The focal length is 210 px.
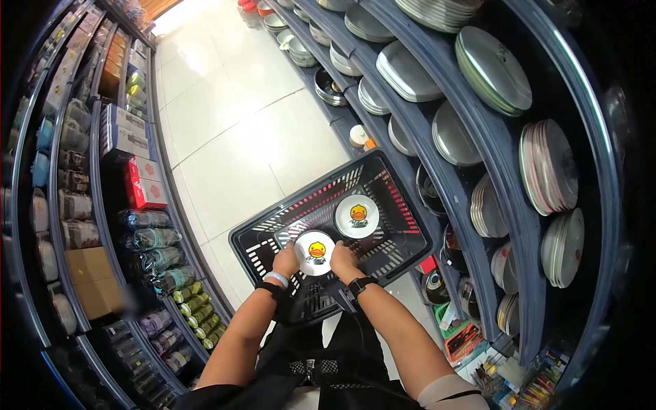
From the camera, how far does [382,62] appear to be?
49.7 centimetres

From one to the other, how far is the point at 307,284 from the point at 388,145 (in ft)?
2.03

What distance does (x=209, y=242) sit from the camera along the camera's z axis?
1209 mm

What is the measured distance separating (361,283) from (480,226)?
374mm

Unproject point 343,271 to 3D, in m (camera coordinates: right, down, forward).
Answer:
(0.062, 0.195, 0.482)

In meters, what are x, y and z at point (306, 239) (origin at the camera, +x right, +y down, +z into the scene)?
(-0.035, 0.147, 0.632)

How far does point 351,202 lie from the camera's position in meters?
0.64

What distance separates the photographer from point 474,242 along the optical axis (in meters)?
0.51

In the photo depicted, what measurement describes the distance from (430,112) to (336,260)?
0.51 meters

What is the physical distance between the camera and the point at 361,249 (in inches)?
29.28

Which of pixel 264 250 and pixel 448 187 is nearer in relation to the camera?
pixel 448 187

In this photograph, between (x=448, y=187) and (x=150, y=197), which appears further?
(x=150, y=197)

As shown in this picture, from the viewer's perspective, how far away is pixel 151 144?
44.38 inches

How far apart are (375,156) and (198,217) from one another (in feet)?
3.99

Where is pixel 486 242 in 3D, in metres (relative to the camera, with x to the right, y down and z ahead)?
(0.538, 0.163, 0.497)

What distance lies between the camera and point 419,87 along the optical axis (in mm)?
506

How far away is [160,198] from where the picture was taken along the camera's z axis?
101.6cm

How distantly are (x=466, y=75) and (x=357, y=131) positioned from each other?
2.486 ft

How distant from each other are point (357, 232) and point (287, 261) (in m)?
0.23

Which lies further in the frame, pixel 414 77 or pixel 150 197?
pixel 150 197

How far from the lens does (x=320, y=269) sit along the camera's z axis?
596mm
